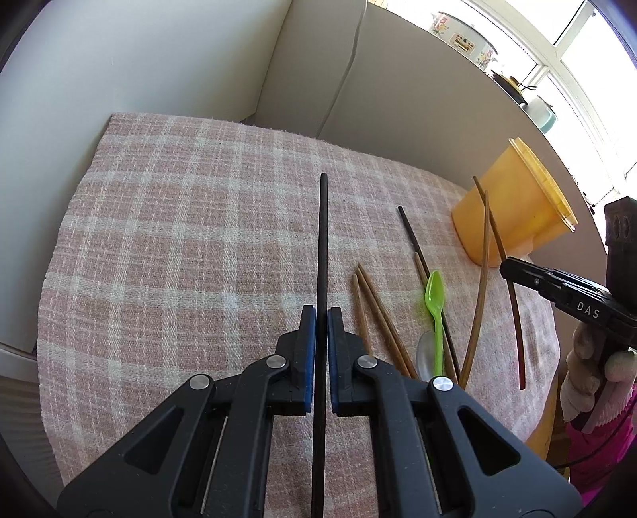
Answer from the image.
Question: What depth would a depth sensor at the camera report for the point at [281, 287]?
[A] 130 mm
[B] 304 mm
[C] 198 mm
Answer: C

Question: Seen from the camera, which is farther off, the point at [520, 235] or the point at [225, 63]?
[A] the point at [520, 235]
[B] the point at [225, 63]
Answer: B

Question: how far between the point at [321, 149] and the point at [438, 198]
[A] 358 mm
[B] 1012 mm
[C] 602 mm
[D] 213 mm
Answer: D

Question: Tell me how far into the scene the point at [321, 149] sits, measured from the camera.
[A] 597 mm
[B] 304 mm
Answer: B

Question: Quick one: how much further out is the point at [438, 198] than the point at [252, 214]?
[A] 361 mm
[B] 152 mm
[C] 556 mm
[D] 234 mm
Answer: B

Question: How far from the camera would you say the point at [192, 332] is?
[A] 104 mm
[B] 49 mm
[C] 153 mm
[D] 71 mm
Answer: C

